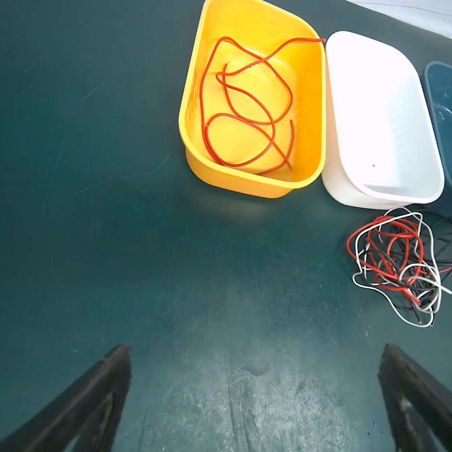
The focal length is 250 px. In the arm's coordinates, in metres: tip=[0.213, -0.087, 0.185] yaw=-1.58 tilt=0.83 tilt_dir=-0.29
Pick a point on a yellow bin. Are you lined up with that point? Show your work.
Yellow bin: pixel (251, 21)
Where the gripper would land if it went straight down: (199, 330)
Gap right in the picture ≈ 0.044 m
Gap up in the picture ≈ 0.369 m
Picture right, in the arm's axes = (cos(yaw), sin(yaw)) = (cos(-1.58), sin(-1.58)) = (-0.009, -1.000)
Picture up, in the arm's axes = (-sin(yaw), cos(yaw)) = (1.000, -0.009)
Move = gap right * picture right + gap up * picture up = 0.044 * (-0.009, -1.000) + 0.369 * (1.000, -0.009) = (0.369, -0.047) m
Target = tip + move = (0.213, -0.087) + (0.369, -0.047) = (0.582, -0.134) m
Distance to move = sqrt(0.369^2 + (-0.047)^2) = 0.372 m
Lined up (within 0.02 m)? 0.372 >= 0.02, so no
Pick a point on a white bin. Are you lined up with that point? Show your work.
White bin: pixel (382, 170)
Where the gripper would land if it went straight down: (199, 330)
Gap right in the picture ≈ 0.272 m
Gap up in the picture ≈ 0.212 m
Picture right, in the arm's axes = (cos(yaw), sin(yaw)) = (cos(-1.58), sin(-1.58)) = (-0.009, -1.000)
Picture up, in the arm's axes = (-sin(yaw), cos(yaw)) = (1.000, -0.009)
Move = gap right * picture right + gap up * picture up = 0.272 * (-0.009, -1.000) + 0.212 * (1.000, -0.009) = (0.210, -0.274) m
Target = tip + move = (0.213, -0.087) + (0.210, -0.274) = (0.423, -0.361) m
Distance to move = sqrt(0.210^2 + (-0.274)^2) = 0.345 m
Lined up (within 0.02 m)? 0.345 >= 0.02, so no
